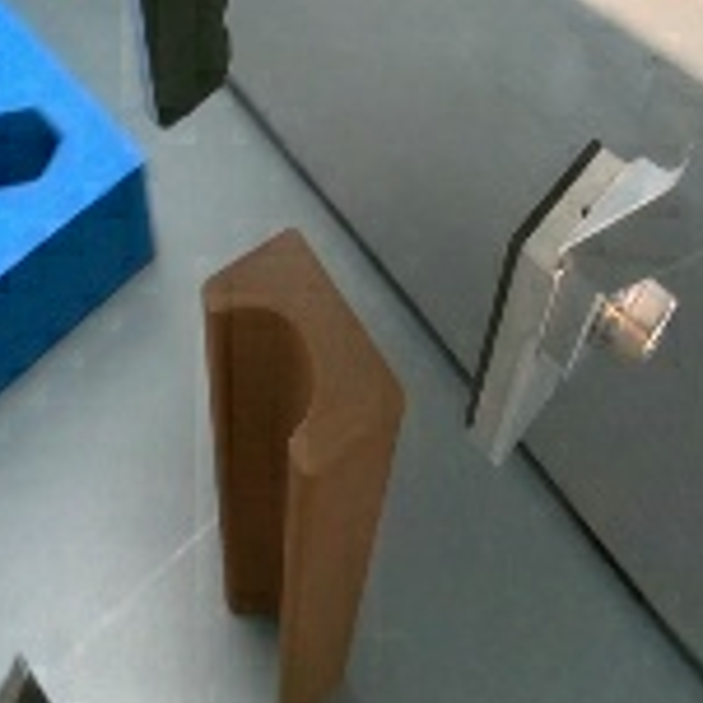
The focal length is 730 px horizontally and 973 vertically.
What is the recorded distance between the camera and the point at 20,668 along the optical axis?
0.202m

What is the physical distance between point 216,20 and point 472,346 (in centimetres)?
22.6

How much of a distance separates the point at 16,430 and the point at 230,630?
0.122m

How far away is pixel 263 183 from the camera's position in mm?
399

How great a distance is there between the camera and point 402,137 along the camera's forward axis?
1.205 ft

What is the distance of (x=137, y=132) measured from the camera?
409 millimetres

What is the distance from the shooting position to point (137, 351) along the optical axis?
0.343 metres

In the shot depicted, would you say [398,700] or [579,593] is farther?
[579,593]

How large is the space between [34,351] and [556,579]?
246 millimetres

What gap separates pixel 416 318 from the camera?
0.367 metres

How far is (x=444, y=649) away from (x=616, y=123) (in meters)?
0.179

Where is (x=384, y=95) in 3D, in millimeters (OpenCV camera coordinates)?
(16, -98, 373)

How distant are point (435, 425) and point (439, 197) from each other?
8.3cm

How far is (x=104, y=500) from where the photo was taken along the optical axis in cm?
30.7

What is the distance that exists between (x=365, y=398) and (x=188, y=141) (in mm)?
281

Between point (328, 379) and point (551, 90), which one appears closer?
point (328, 379)

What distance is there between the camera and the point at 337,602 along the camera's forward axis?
22.0 centimetres

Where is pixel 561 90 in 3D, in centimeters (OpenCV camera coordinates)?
(9.1, -8.6, 32.7)

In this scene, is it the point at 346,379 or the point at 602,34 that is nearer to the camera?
the point at 346,379

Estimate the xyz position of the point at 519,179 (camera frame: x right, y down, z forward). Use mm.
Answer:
(75, -58, 335)

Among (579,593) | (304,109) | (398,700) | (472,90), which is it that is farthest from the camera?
(304,109)

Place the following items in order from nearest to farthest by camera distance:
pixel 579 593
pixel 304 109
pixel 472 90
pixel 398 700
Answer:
1. pixel 398 700
2. pixel 579 593
3. pixel 472 90
4. pixel 304 109

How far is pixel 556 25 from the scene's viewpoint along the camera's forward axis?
32.9 centimetres
